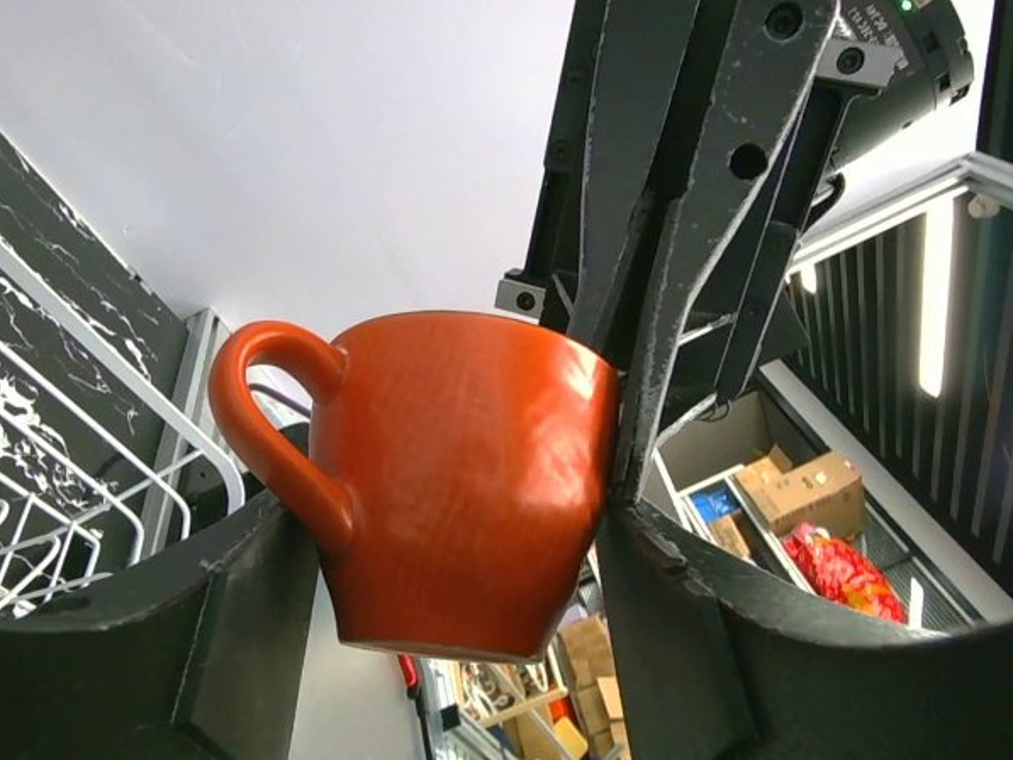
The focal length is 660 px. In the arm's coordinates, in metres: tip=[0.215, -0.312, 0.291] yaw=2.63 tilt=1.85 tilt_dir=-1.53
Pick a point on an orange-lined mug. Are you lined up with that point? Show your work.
Orange-lined mug: at (448, 491)
Where the gripper would land if lowered straight down: left of the picture
Error right in the picture ≈ -0.014 m (measured parallel to the ground, though from here the point appears right of the landing spot)
Error up in the picture ≈ -0.040 m
Picture right, in the arm's axes = (cos(yaw), sin(yaw)) = (cos(2.63), sin(2.63)) = (-0.872, 0.490)
Picture up, in the arm's axes = (-sin(yaw), cos(yaw)) = (-0.490, -0.872)
Move = error right · picture right + error up · picture up = -0.014 · (-0.872, 0.490) + (-0.040) · (-0.490, -0.872) = (0.032, 0.028) m
Goal = tip + move = (0.215, -0.312) + (0.032, 0.028) = (0.247, -0.284) m
Distance to move = √(0.032² + 0.028²) = 0.043 m
Lined up (within 0.02 m)? 0.043 ≥ 0.02, so no
